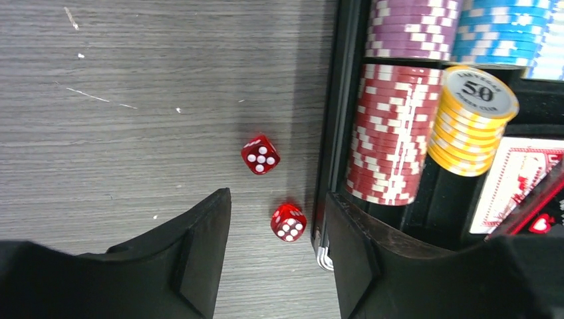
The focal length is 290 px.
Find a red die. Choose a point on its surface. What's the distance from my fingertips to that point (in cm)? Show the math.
Where the fingertips would meet: at (275, 195), depth ≈ 14.9 cm
Red die: at (261, 157), depth ≈ 17.2 cm
Forward = object depth − fingertip depth = 17.2 − 14.9 = 2.3 cm
Right of the fingertips ≈ -0.9 cm
Down from the fingertips ≈ -2.0 cm
Distance = √(forward² + right² + down²) = √(2.3² + (-0.9)² + (-2.0)²) = 3.2 cm
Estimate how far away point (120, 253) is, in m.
0.06
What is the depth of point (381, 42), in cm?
12.8
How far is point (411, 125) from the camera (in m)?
0.13
